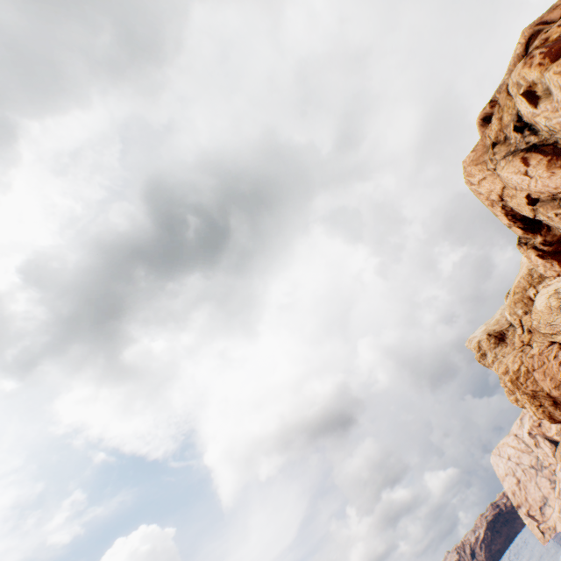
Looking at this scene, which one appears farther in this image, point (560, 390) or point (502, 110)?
point (560, 390)

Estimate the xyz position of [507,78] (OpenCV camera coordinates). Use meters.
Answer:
(16.59, -14.73, 20.45)

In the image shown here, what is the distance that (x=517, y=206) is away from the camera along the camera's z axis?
1744 centimetres

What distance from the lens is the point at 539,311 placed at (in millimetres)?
54156

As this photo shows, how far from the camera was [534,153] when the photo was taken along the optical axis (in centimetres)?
1402

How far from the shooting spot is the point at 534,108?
1382 centimetres

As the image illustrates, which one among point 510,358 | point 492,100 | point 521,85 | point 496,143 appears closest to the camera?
point 521,85

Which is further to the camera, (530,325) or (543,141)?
(530,325)

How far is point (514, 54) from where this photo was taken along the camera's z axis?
19797 mm

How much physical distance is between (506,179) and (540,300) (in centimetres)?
5638

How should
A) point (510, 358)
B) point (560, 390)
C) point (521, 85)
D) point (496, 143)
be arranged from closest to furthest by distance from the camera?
1. point (521, 85)
2. point (496, 143)
3. point (560, 390)
4. point (510, 358)

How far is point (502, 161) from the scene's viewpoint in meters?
15.5

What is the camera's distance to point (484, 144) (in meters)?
19.6

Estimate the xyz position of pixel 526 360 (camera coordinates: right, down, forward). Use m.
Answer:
(47.01, 15.33, 53.62)

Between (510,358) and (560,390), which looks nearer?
(560,390)

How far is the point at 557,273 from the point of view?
18.5 m

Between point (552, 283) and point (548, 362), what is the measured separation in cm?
1537

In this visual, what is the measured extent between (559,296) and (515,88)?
177 feet

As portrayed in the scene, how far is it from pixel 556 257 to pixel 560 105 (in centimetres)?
997

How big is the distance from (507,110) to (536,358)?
53.5 meters

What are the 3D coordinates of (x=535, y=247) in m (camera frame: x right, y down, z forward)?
(17.32, -2.24, 19.08)

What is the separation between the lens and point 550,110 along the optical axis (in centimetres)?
1323

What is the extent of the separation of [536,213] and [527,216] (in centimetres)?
73
